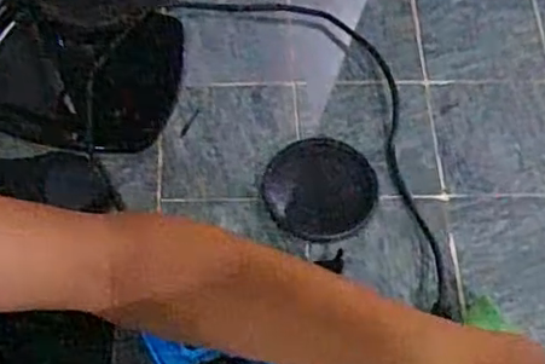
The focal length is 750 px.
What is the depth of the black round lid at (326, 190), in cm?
77.7
